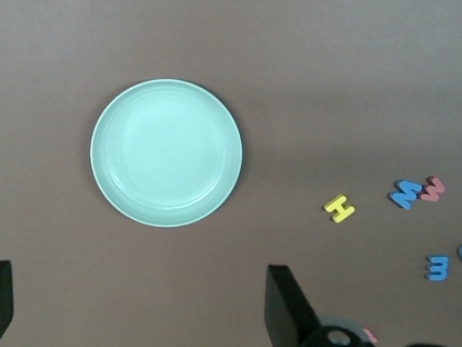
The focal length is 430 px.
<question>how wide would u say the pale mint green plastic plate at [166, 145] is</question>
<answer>20.1 cm.</answer>
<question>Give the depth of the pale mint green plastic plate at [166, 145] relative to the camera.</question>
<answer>58.3 cm.</answer>
